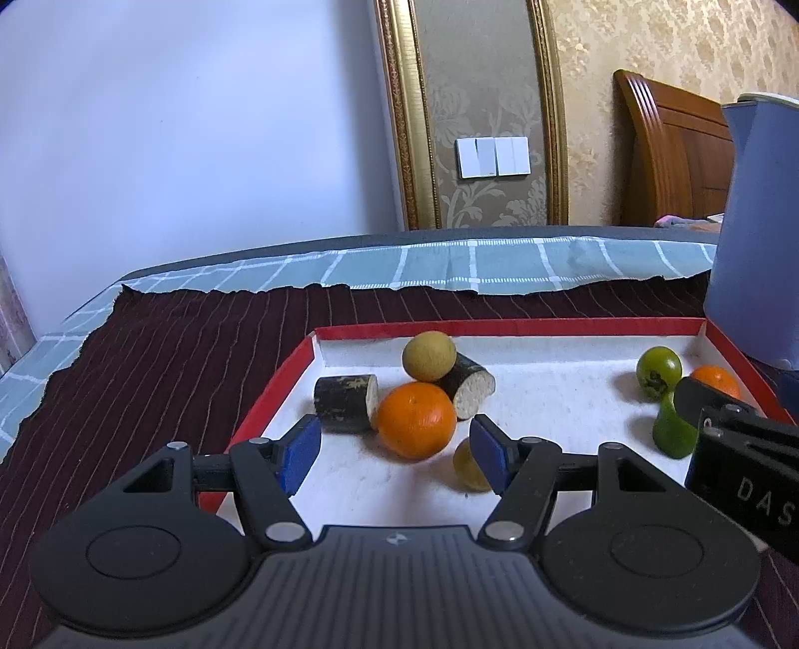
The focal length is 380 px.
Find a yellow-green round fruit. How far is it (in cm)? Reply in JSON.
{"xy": [428, 354], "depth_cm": 20.4}
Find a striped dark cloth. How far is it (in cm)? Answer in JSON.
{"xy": [176, 366], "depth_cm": 32.2}
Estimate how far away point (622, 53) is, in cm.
68.4
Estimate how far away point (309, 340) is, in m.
0.27
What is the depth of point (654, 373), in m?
0.20
